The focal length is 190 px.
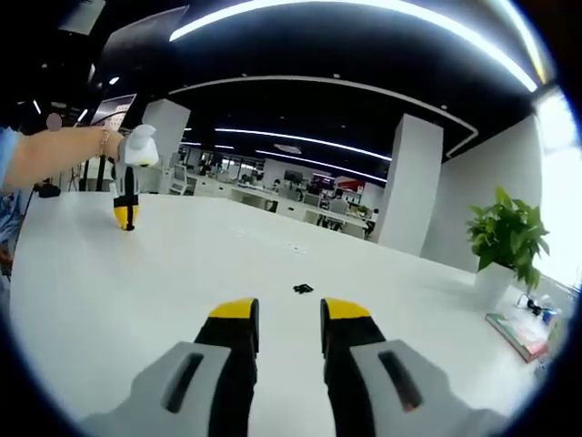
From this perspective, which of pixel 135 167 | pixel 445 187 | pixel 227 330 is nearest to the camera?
pixel 227 330

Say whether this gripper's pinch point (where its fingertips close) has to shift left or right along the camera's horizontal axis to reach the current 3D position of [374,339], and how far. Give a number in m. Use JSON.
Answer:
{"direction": "right", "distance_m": 0.024}

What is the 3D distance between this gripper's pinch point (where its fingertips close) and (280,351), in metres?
0.080

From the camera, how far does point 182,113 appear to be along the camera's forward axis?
406.1 cm

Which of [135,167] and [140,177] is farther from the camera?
[140,177]

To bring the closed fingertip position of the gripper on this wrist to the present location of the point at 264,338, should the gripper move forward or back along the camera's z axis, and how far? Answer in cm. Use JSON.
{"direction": "forward", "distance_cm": 3.8}

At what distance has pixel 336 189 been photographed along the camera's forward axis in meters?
4.225

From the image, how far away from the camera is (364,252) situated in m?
0.670

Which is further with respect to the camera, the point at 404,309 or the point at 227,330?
the point at 404,309

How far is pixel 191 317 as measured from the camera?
0.521 ft

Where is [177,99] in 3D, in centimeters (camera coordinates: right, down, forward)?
(-291.6, -302.6, 360.0)

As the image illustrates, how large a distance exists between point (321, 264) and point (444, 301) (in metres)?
0.340

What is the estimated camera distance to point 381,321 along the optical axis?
0.232 metres

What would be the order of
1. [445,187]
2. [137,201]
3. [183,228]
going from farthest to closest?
[445,187], [183,228], [137,201]

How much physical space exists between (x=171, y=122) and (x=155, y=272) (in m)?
5.360

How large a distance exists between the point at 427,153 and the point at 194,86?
4405 mm

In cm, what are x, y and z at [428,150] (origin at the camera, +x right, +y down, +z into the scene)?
(197.1, -95.2, 209.7)

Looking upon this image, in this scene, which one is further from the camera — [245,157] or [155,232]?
[245,157]

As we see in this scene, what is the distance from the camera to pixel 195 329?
0.145m

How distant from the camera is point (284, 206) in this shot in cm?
253.9

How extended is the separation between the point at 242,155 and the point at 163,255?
4.589 metres

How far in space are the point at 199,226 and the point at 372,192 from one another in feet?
13.946

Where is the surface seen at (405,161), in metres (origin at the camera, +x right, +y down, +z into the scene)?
(1.587, -0.773, 2.244)

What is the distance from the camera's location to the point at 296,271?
0.363 metres

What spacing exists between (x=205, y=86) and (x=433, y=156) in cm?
424.8

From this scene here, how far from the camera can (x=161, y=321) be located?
0.436 ft

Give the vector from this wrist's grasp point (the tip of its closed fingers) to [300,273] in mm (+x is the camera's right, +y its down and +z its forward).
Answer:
(7, 53, 230)
